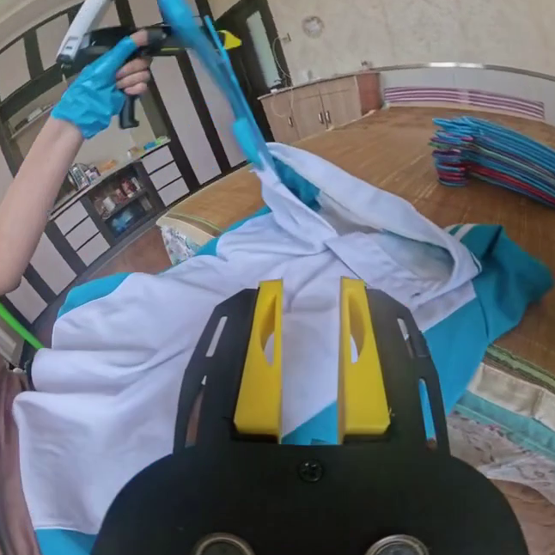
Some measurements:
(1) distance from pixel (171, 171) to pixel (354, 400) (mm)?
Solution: around 3370 millimetres
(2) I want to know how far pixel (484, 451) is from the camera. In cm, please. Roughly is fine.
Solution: around 21 centimetres
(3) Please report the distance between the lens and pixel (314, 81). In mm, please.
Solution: around 1640 millimetres
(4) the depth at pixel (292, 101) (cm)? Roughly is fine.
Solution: around 195 centimetres
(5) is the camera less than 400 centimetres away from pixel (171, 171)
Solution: yes
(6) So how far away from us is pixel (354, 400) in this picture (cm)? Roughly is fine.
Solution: around 6 centimetres
